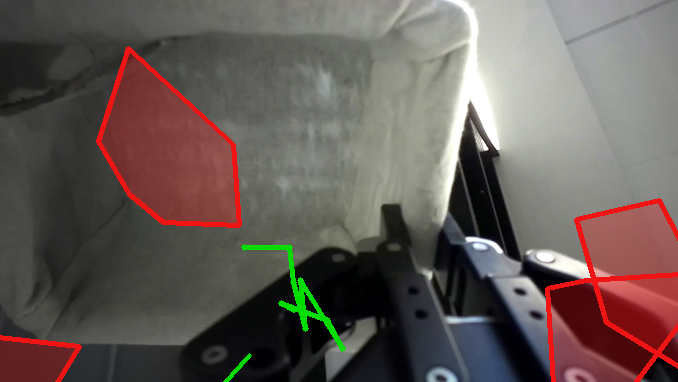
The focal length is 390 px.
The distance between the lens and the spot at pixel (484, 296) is 0.102 m.
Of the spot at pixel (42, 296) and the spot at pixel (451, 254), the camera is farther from the spot at pixel (42, 296).
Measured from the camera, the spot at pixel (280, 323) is 0.091 m away.
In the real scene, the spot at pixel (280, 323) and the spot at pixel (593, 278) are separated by 0.087 m, point to point.
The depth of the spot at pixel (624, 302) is 0.099 m.
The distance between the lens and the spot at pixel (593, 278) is 0.109 m.
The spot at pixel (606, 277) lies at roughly 0.110 m from the camera.
